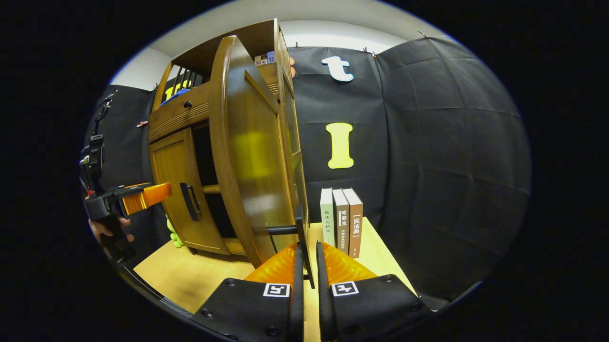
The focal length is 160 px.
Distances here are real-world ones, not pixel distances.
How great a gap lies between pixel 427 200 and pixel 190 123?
1.126 meters

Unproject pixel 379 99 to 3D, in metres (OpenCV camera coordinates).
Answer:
(0.525, -0.604, 0.861)

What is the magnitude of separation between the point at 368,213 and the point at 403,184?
1.168 feet

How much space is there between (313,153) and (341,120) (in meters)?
0.295

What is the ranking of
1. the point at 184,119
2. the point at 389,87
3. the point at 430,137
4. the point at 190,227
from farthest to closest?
the point at 389,87 → the point at 430,137 → the point at 190,227 → the point at 184,119

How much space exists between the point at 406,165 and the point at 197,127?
1043 millimetres

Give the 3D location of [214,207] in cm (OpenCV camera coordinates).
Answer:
(-29.8, 12.2, 42.7)

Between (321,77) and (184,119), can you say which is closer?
(184,119)

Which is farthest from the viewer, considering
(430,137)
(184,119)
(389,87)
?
(389,87)

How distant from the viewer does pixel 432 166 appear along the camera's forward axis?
60.4 centimetres

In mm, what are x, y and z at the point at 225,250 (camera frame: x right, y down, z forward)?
(-300, 320, 446)

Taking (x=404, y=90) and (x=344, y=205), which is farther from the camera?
(x=404, y=90)

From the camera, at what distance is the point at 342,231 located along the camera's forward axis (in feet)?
1.532

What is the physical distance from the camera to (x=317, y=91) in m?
0.818

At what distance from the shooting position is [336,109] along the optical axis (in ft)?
2.784

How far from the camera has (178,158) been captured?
0.363 metres

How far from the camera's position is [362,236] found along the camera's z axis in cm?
61.6

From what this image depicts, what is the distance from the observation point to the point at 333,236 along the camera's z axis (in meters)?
0.506

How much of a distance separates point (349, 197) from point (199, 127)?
1.781 feet

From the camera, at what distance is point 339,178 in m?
0.922

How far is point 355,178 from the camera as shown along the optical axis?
36.83 inches

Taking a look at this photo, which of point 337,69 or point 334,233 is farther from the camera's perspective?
point 337,69

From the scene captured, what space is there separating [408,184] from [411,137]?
1.049 feet
